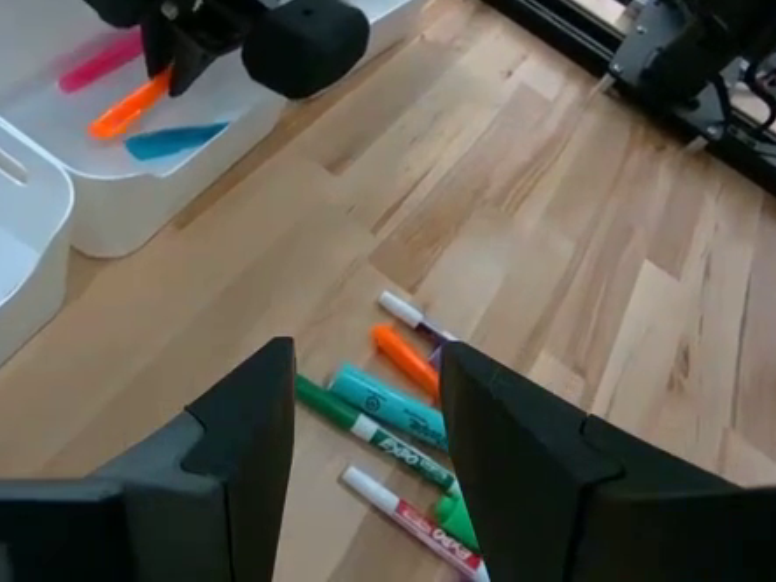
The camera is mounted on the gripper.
**Question:** Compute the x-y correction (gripper frame, no approach) needed to point the gripper at the orange marker located at (132, 107). A rough figure will do.
**Answer:** 13 cm to the left; 3 cm up

**Question:** Is the orange marker located at (132, 107) still farther away than 17 cm along the line the tool tip is pointing?
**Answer:** Yes

